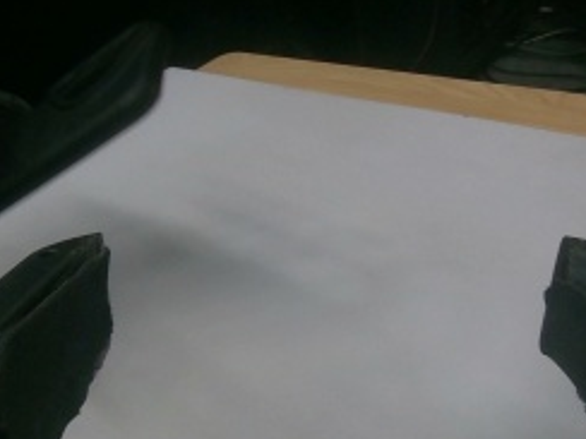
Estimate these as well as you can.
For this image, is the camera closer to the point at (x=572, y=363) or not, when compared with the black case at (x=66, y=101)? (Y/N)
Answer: Y.
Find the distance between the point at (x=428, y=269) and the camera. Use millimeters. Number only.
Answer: 308
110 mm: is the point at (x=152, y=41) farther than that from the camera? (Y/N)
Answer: Y.
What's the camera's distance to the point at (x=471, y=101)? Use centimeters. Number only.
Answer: 48.5
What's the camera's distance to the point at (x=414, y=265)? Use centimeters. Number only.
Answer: 31.2
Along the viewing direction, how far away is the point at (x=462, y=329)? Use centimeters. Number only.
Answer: 27.0
